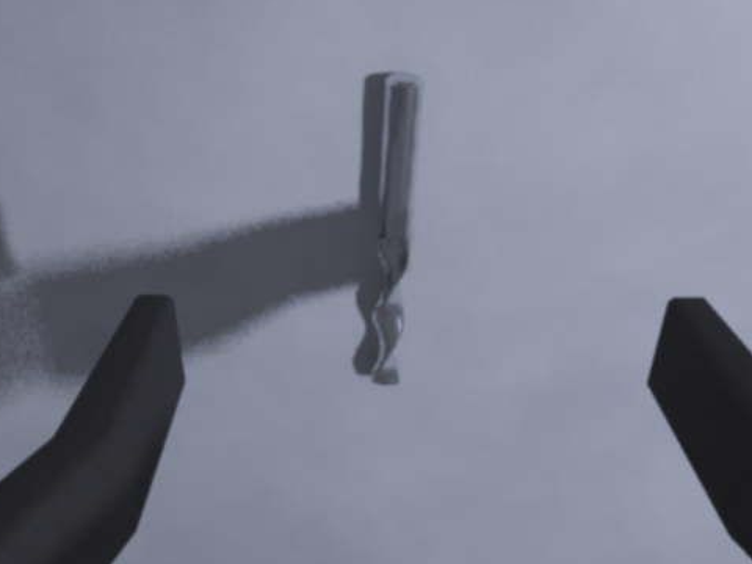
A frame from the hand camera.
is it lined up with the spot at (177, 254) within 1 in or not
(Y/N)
N

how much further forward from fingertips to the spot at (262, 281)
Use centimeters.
Approximately 5.4 cm

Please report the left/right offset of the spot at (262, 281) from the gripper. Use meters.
0.033 m left

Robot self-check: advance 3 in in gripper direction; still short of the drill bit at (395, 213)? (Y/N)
N

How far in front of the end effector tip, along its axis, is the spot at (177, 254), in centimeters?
Approximately 5.4 cm

